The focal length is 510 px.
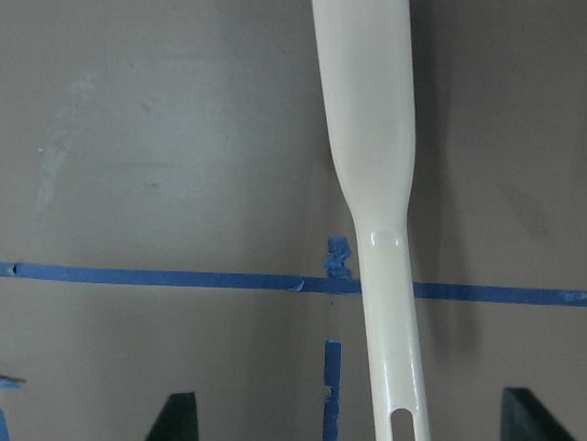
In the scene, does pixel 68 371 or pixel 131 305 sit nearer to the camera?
pixel 131 305

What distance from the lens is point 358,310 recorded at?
1.049 feet

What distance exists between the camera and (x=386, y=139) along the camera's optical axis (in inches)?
9.04

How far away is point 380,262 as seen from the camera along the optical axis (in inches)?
9.68

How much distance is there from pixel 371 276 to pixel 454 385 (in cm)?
13.4

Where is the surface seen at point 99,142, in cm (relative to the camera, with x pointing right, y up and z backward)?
(-11.6, 4.7, -30.8)

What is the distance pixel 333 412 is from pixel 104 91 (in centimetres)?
24.9

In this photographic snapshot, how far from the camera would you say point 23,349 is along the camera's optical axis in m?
0.37

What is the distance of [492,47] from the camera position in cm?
26.1

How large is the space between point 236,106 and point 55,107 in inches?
4.30

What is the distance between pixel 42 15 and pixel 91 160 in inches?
3.29

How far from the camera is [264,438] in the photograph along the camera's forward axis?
1.193ft

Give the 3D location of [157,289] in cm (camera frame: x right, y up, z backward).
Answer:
(-8.9, -4.5, -33.6)

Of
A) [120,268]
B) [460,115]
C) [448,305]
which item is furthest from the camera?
[120,268]

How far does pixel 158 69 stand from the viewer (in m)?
0.29

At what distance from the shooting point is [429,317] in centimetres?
31.7

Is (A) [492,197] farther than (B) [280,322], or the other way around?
(B) [280,322]

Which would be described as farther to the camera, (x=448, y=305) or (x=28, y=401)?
(x=28, y=401)

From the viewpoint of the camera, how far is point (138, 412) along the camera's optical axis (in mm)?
370

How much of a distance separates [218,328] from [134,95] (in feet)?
0.51

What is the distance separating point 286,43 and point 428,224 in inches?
5.17

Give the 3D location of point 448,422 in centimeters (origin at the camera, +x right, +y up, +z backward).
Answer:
(10.5, -13.7, -33.8)

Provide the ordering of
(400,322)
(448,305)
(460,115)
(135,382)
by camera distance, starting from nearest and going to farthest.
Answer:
(400,322), (460,115), (448,305), (135,382)
